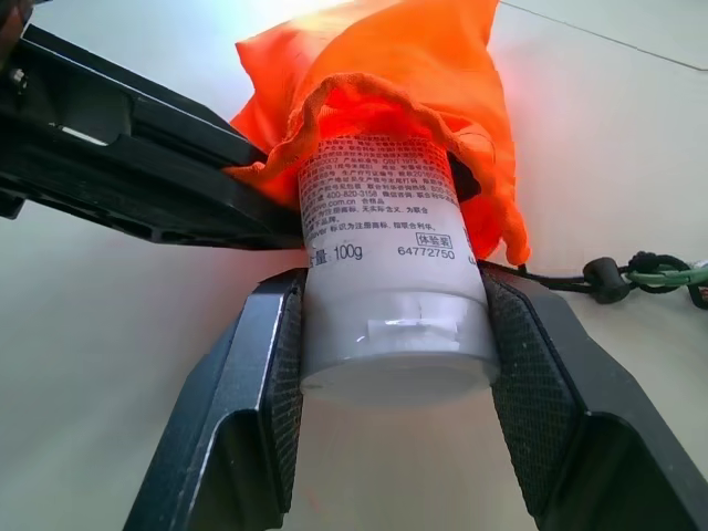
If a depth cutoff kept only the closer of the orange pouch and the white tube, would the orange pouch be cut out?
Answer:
Yes.
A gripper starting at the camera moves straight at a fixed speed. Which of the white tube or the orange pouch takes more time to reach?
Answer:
The orange pouch.
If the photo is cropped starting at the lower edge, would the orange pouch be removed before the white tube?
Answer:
No.
